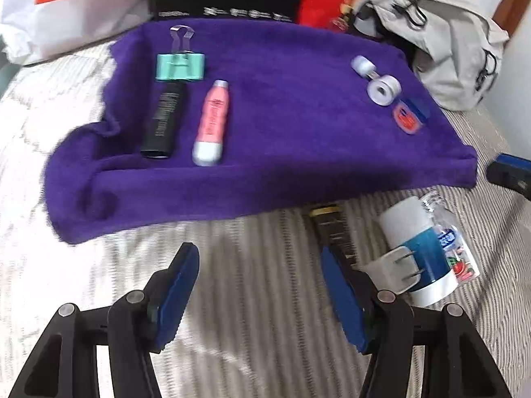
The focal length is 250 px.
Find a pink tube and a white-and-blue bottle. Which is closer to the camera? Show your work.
Pink tube: pixel (212, 123), depth ≈ 17.7 cm
White-and-blue bottle: pixel (420, 250), depth ≈ 13.4 cm
Depths: 13.4 < 17.7
Closer: white-and-blue bottle
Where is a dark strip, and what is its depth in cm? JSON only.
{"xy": [335, 231], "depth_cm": 15.5}
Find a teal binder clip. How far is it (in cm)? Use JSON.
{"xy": [179, 65], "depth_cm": 20.7}
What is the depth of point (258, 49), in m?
0.257
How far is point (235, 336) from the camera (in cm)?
12.1
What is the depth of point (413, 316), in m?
0.061
